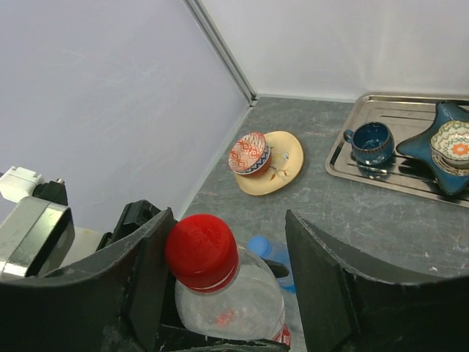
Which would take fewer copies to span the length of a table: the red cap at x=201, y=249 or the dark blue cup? The dark blue cup
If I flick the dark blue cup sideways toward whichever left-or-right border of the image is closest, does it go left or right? Right
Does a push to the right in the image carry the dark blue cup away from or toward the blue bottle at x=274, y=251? Away from
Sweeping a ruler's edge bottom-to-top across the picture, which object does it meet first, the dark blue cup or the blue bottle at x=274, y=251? The blue bottle
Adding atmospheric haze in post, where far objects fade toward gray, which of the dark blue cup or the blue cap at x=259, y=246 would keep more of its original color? The blue cap
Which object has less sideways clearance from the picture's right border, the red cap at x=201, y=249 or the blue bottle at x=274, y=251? The blue bottle
